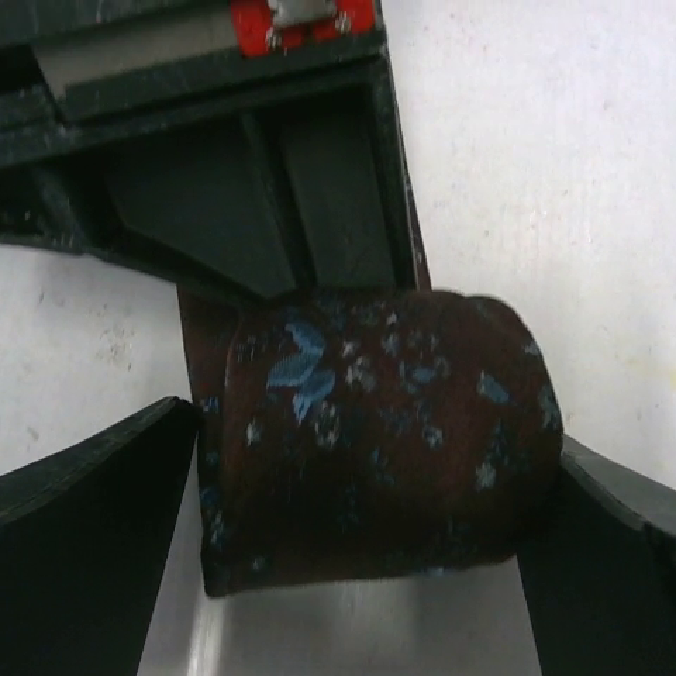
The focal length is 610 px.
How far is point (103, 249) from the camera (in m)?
0.11
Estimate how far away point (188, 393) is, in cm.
16.0
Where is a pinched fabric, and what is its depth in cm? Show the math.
Location: (380, 447)
Opposite edges: (362, 292), (390, 576)
Size in pixels = √((390 - 362)² + (576 - 292)²) = 285 px
True size ≈ 5.2 cm
Depth = focal length × true size / size in pixels = 610 × 5.2 / 285 = 11.1 cm
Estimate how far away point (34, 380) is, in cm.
16.0
